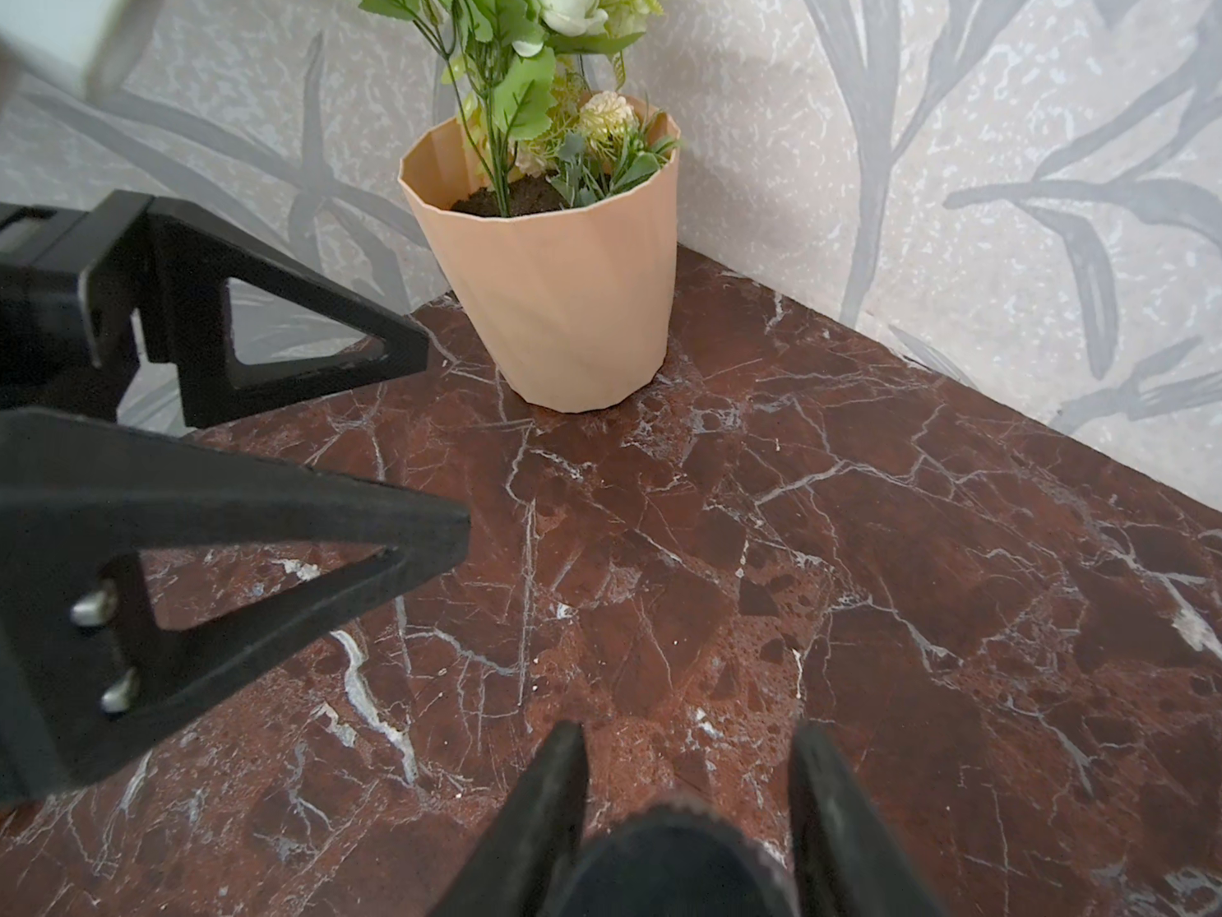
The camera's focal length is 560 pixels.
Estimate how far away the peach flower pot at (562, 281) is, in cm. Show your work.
Actual span ~ 17.0 cm
Opposite edges: (435, 254), (673, 290)
Span in the image = sqrt((673 - 435)**2 + (290 - 254)**2) = 241 px
Depth = focal length * actual span / span in the image = 560 * 17.0 / 241 = 39.5 cm
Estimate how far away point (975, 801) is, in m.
0.29
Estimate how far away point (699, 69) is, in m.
0.53
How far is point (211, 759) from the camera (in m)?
0.32
